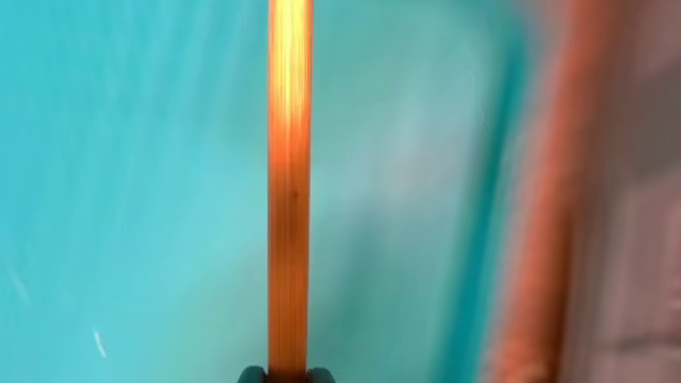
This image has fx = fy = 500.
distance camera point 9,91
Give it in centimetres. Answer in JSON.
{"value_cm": 23.1}
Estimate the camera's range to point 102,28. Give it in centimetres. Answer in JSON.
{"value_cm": 23.3}
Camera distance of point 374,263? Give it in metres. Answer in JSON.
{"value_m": 0.216}
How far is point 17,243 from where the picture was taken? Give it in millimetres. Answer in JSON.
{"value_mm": 222}
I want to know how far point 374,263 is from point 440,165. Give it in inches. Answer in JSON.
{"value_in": 2.0}
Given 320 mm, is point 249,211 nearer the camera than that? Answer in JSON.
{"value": true}
